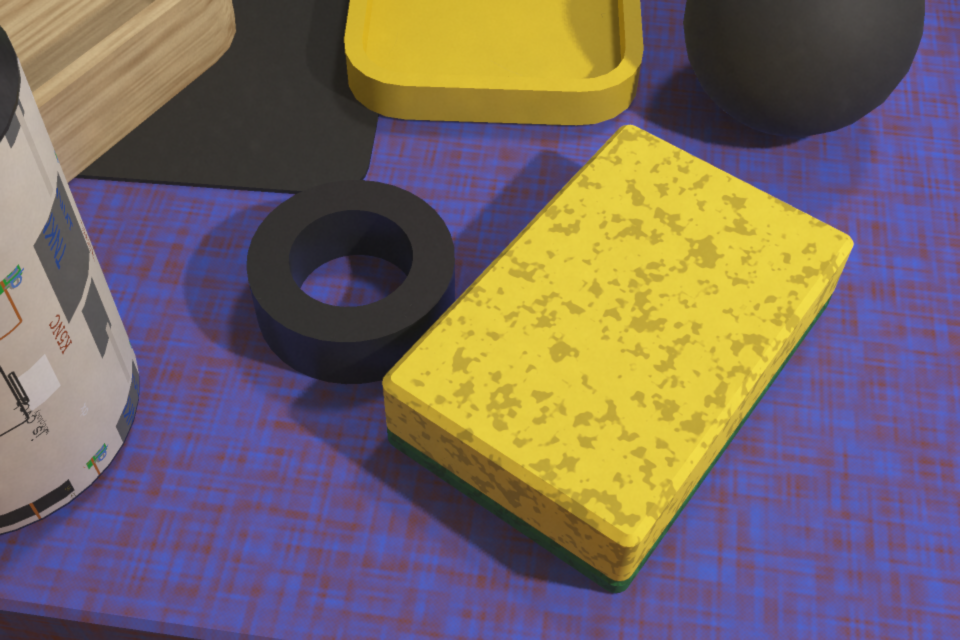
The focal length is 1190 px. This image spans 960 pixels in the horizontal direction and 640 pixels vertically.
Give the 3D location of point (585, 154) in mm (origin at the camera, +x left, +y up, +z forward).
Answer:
(-32, 49, 354)

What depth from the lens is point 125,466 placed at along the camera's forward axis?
0.290 meters

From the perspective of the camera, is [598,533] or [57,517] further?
[57,517]

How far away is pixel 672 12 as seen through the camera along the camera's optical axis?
1.288ft

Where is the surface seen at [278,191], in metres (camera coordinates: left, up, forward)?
(0.058, 0.037, 0.343)

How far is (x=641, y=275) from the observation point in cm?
29.2

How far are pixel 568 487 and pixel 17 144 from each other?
0.131 m

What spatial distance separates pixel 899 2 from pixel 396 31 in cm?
15.2

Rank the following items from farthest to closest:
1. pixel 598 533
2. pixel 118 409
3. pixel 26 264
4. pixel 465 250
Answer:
pixel 465 250, pixel 118 409, pixel 598 533, pixel 26 264

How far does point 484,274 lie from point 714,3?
0.103 meters

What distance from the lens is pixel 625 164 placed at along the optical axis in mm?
314

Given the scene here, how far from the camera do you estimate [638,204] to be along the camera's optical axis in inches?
12.04

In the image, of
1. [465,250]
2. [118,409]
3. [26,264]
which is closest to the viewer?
[26,264]

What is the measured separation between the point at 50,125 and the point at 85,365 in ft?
0.315

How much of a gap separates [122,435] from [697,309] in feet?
0.467

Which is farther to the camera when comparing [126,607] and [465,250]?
[465,250]

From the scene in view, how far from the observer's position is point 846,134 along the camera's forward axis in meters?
0.361

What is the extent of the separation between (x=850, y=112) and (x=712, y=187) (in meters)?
0.051

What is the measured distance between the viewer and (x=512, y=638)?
26.7 cm

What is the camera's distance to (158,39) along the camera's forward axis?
345mm

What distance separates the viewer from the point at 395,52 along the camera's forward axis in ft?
1.222

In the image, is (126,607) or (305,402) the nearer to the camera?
(126,607)

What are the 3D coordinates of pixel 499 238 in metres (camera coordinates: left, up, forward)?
(-0.005, 0.023, 0.335)
